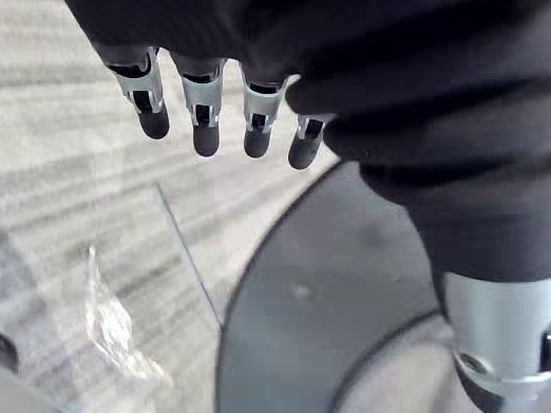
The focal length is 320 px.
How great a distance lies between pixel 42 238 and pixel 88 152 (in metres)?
0.113

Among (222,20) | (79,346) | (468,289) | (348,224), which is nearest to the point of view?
(222,20)

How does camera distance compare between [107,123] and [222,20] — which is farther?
[107,123]

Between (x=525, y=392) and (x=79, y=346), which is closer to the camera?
(x=525, y=392)

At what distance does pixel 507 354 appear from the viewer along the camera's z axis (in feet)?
0.332

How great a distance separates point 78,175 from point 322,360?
1.155ft

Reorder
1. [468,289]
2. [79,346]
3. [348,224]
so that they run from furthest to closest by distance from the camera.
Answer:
[79,346] > [348,224] > [468,289]

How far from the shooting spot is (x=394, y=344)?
16.7cm

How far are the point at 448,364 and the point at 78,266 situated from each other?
372 mm

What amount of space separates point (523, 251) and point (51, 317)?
0.410m

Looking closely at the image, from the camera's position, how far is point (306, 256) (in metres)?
0.173

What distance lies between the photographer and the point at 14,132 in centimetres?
34.3

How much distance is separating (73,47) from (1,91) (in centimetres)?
10.5

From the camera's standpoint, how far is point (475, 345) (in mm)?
105

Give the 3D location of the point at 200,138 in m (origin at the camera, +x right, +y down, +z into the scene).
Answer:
(-0.039, -0.034, 0.163)

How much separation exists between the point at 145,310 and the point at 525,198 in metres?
0.431

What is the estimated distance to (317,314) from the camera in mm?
175

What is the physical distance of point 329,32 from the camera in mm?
53

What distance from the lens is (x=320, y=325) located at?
0.573ft

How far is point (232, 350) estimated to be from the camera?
0.194 meters

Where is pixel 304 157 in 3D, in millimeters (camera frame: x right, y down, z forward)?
(15, -26, 170)

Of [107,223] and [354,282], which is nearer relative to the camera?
[354,282]

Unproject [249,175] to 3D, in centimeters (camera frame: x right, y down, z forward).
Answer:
(-4.8, -5.5, 58.4)
